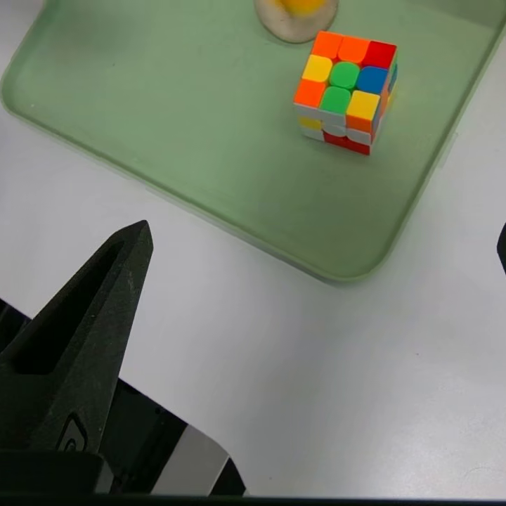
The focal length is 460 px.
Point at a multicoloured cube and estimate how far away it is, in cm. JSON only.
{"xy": [347, 81], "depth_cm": 29.8}
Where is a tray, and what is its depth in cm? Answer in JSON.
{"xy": [157, 81], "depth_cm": 39.2}
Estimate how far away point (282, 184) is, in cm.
35.4
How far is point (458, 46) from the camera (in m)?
0.35
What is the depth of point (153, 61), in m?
0.40
